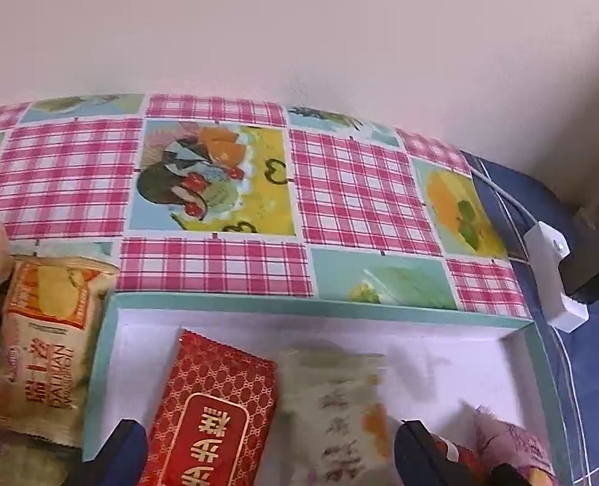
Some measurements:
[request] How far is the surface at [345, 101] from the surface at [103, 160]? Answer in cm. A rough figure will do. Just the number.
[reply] 23
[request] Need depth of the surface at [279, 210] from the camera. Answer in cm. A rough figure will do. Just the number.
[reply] 27
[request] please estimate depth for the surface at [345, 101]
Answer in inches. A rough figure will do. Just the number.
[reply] 14
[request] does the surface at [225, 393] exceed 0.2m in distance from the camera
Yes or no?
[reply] no
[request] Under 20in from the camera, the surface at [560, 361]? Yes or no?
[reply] yes
